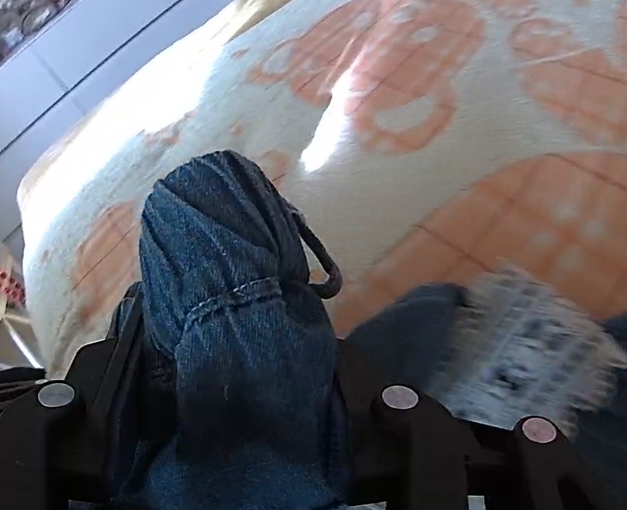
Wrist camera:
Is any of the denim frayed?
Yes, there is a pale, frayed patch on the denim at the right.
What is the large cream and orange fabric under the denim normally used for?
It is normally used to cover a bed or other furniture, or to keep someone warm.
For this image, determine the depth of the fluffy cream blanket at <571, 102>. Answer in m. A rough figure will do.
About 0.25 m
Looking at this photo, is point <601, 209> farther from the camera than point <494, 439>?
Yes
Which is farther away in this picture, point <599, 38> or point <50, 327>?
Point <50, 327>
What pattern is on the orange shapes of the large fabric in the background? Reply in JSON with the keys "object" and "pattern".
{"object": "large fabric", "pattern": "checked"}
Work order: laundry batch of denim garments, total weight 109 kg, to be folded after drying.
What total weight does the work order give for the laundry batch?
109 kg
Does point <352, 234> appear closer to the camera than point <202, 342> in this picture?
No
